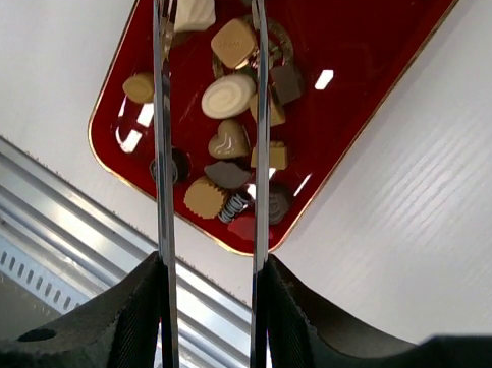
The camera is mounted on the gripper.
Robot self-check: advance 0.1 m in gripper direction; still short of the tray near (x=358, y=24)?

Yes

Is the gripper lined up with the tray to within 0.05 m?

No

